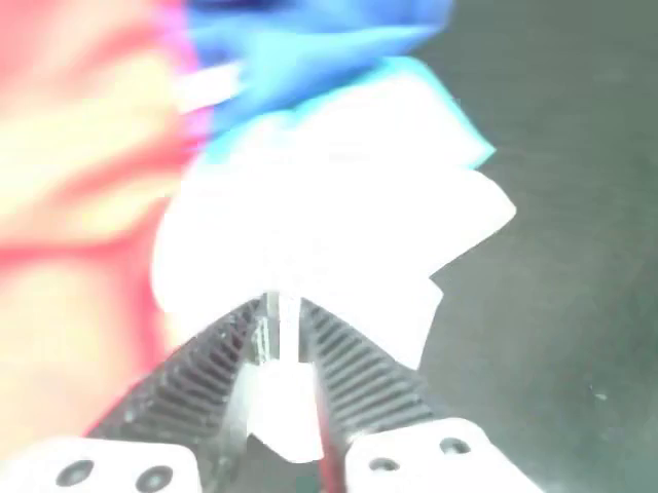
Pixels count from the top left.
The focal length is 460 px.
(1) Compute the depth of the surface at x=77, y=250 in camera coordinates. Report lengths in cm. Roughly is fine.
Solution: Approximately 20 centimeters.
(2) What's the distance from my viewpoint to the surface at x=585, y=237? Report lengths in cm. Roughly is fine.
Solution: Approximately 22 centimeters.
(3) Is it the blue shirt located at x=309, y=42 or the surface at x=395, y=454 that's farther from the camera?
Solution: The blue shirt located at x=309, y=42.
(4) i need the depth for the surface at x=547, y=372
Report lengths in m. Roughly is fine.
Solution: Approximately 0.24 meters.
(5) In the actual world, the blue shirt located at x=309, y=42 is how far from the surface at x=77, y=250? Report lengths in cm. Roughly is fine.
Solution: Approximately 14 centimeters.
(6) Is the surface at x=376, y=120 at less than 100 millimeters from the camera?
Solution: No.
